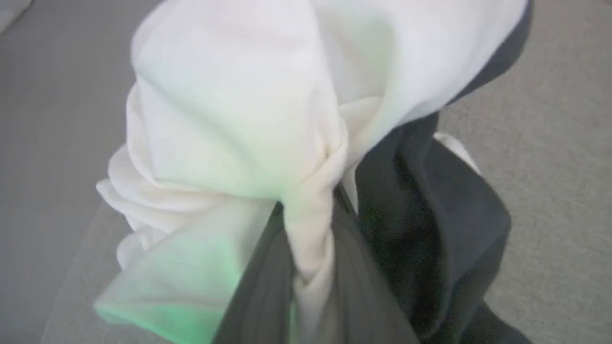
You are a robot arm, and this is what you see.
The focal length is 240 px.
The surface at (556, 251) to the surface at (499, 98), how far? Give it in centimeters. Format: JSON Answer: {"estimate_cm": 8.7}
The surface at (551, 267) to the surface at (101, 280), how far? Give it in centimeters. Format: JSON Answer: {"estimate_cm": 26.8}
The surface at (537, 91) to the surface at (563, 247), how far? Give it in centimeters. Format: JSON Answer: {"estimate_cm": 8.8}
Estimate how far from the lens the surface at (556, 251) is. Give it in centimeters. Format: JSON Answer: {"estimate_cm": 11.3}
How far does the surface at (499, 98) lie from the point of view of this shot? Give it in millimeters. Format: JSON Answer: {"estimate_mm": 133}
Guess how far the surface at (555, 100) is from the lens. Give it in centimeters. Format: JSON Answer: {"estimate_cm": 13.0}
